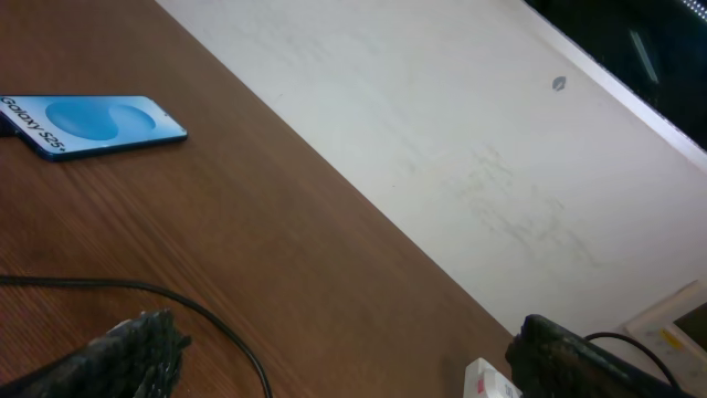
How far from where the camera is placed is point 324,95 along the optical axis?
25.11 inches

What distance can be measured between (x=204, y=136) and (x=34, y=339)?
0.31m

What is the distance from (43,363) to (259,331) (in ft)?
0.46

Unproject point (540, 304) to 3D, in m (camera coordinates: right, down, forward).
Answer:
(0.321, 0.180, 0.601)

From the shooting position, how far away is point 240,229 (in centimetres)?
37.5

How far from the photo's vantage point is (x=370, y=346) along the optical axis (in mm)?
371

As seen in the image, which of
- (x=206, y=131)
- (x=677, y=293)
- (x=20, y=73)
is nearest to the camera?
(x=20, y=73)

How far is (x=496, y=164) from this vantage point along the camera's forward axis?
0.57 metres

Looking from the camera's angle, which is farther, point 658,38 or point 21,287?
point 658,38

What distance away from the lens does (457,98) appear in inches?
22.31

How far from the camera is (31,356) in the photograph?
0.631ft

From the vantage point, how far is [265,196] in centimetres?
45.2

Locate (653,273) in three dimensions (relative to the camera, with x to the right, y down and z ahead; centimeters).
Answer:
(45.8, 11.4, 53.7)

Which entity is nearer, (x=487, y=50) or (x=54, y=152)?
(x=54, y=152)

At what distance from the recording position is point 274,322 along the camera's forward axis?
12.35 inches

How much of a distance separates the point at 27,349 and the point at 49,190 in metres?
0.13

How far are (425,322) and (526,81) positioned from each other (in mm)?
379

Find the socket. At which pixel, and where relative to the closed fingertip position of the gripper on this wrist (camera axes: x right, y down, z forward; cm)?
(492, 380), offset (14.4, 15.1, 26.8)
